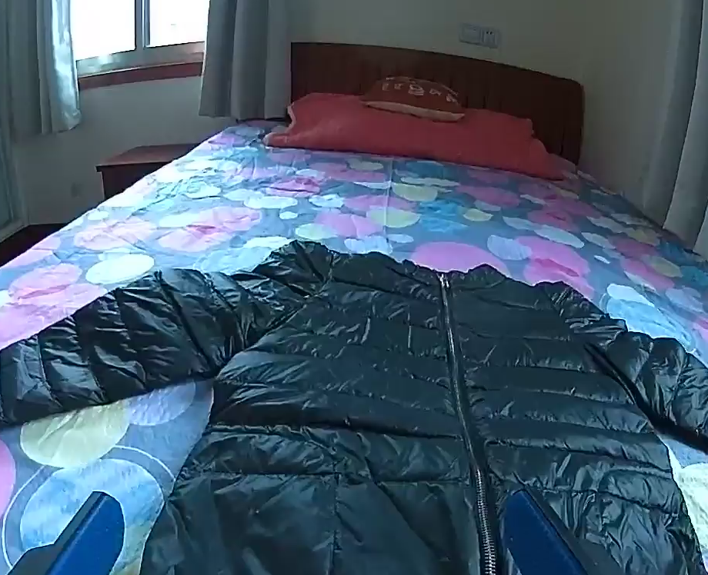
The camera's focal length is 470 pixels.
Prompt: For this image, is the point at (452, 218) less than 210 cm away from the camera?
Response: yes

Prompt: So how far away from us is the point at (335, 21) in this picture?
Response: approximately 171.2 cm

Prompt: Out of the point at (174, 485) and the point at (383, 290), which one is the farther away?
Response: the point at (383, 290)

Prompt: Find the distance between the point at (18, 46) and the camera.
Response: approximately 161.5 cm

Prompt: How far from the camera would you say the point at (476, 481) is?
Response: approximately 27.6 cm

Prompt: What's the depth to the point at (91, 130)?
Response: approximately 190.1 cm

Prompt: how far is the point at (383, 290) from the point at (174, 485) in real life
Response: approximately 32.0 cm

